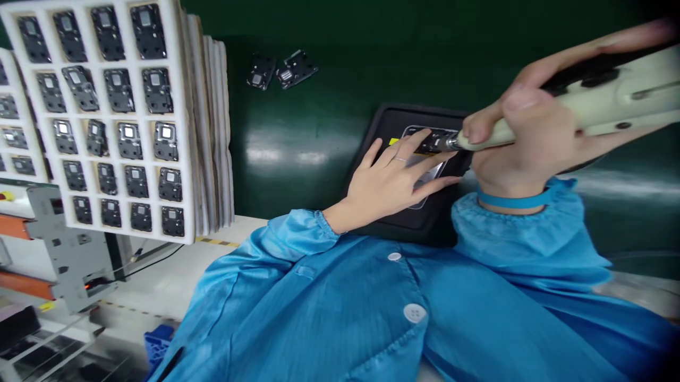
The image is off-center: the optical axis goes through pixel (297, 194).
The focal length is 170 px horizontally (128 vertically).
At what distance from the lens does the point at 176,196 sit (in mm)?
269

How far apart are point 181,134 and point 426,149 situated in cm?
35.2

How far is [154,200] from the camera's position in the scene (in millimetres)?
276

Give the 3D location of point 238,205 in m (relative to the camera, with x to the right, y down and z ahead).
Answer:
(-0.126, 0.032, 0.363)

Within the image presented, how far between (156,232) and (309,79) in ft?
1.374

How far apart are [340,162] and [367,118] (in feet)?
0.319

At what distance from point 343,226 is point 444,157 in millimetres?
193

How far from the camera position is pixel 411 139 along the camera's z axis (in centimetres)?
22.9

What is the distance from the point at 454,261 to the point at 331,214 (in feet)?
0.585

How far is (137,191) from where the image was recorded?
28.2cm

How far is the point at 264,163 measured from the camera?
32.6 cm

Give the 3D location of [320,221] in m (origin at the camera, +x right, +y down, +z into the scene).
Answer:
(0.035, 0.058, 0.269)

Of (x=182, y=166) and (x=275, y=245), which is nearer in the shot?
(x=182, y=166)

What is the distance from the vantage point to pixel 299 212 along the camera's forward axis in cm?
29.3

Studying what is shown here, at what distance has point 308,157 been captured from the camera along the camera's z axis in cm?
30.4

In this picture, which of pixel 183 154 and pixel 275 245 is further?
pixel 275 245

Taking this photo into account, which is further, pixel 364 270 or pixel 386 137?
pixel 386 137

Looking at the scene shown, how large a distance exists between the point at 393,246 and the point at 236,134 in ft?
1.299

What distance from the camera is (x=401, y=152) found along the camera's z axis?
233 millimetres

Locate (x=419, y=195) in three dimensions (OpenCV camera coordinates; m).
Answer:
(0.168, 0.003, 0.238)

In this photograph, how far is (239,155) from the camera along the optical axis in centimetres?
33.8
